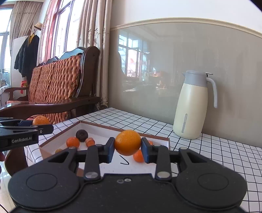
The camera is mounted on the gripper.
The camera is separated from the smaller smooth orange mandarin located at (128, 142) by 12.6 centimetres.
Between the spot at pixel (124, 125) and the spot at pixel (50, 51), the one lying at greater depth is the spot at pixel (50, 51).
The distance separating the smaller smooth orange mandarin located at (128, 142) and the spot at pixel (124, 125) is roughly 42.6 centimetres.
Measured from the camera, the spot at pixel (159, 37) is 55.0 centimetres away.
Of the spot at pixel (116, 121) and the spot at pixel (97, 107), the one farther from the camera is the spot at pixel (97, 107).
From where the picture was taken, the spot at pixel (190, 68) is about 50.6 centimetres away.
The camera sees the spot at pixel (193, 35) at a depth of 44.7 centimetres.
